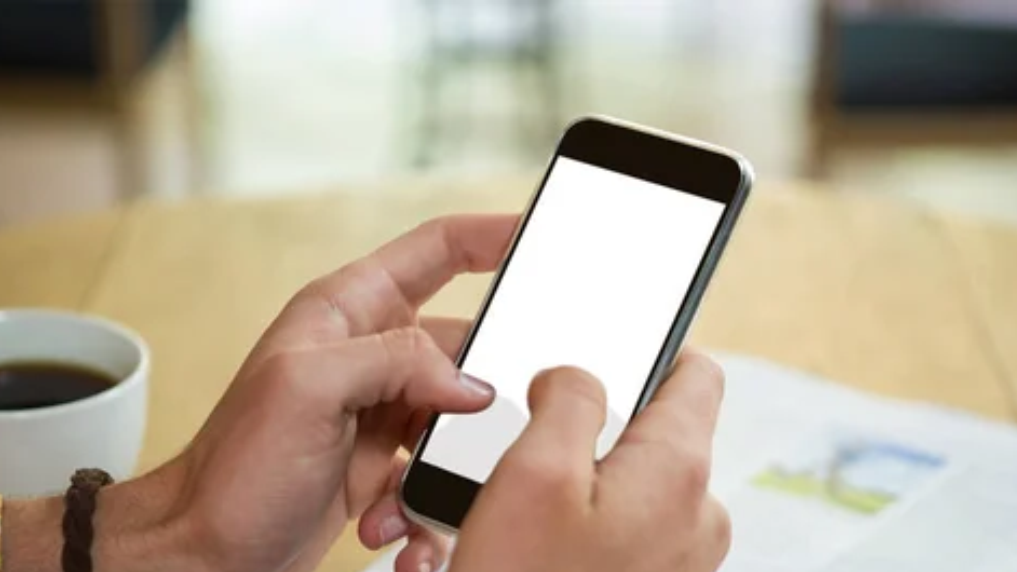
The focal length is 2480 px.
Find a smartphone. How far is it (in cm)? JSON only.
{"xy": [586, 294], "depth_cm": 77.8}
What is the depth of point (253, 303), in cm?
102.9
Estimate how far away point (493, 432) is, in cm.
77.1
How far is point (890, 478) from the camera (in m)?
0.89
